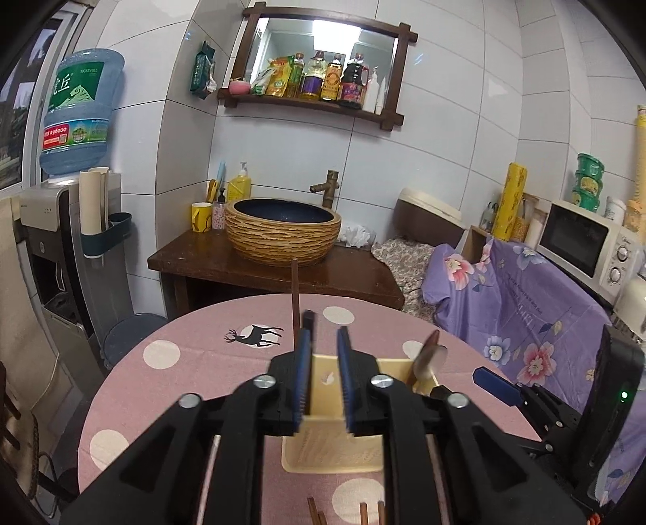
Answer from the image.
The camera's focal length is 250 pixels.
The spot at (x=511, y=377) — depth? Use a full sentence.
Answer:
Looking through the camera, the spot at (x=511, y=377) is about 60.4 centimetres away.
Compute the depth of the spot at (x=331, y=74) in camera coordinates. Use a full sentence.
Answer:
From where the picture was taken, the spot at (x=331, y=74) is about 72.1 centimetres away.
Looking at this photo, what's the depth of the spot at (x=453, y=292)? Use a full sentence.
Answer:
Relative to the camera, the spot at (x=453, y=292) sits at a depth of 65.0 centimetres.
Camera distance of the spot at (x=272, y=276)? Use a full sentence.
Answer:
The spot at (x=272, y=276) sits 65.8 centimetres from the camera.
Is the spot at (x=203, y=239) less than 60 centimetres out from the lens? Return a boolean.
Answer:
False
